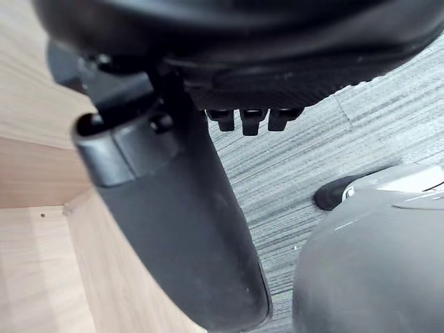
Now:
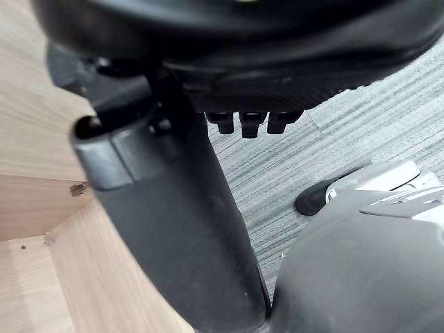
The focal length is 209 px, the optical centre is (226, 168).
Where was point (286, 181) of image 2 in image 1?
[307, 173]
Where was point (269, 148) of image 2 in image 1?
[292, 137]
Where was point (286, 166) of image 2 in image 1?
[309, 157]
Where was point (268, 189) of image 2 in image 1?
[287, 180]
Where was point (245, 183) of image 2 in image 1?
[263, 172]
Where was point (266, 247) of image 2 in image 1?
[279, 238]
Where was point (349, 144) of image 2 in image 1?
[380, 139]
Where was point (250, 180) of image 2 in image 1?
[269, 168]
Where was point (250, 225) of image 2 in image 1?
[264, 214]
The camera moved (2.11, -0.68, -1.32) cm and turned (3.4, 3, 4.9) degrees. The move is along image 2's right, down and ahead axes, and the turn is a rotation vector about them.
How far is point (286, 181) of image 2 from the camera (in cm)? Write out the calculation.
Same point in image 1: (307, 173)
Lens distortion: small
Corrected for the turn = (307, 173) rotated by (-3.4, -3, -4.9) degrees = (295, 179)
Disparity in x = 295 − 286 = 9 px, too small to triangulate
Depth ≈ 57.8 cm
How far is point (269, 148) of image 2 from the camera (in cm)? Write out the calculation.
Same point in image 1: (292, 137)
Lens distortion: small
Corrected for the turn = (292, 137) rotated by (-3.4, -3, -4.9) degrees = (277, 145)
Disparity in x = 277 − 269 = 8 px, too small to triangulate
Depth ≈ 60.0 cm
